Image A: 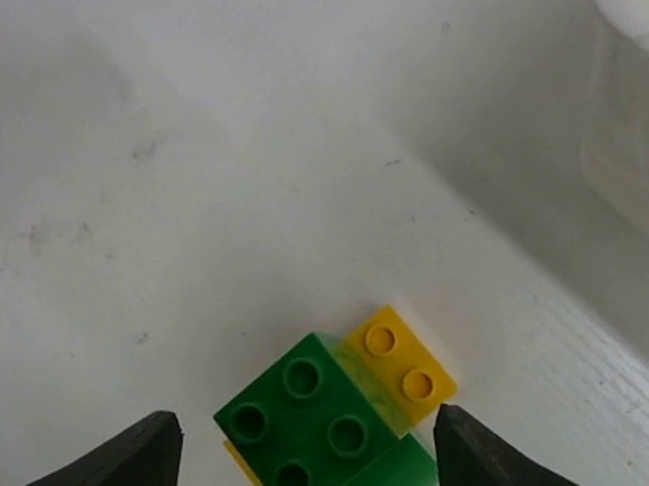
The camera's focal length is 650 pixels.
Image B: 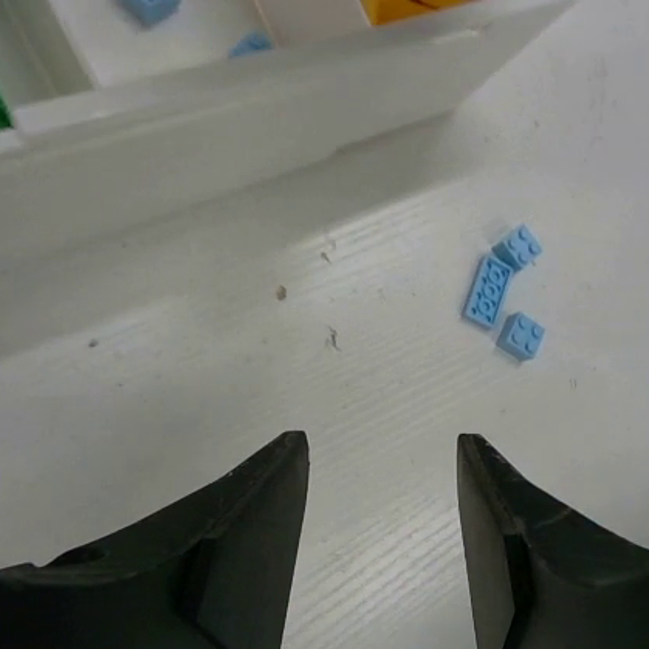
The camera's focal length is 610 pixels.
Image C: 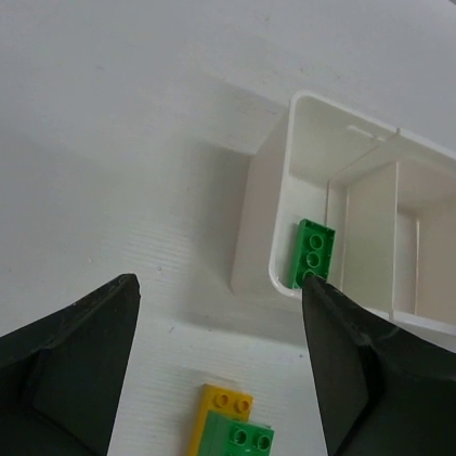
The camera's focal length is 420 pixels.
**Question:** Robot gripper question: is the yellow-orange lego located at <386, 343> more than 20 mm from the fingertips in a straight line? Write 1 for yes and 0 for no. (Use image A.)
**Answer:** 1

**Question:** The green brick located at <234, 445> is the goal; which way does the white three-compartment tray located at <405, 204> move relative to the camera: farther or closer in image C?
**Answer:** Closer

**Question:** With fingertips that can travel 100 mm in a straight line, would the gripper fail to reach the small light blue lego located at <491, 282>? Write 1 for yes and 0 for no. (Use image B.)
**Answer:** 1

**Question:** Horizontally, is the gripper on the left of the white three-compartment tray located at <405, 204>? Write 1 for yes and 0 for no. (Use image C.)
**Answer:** 1

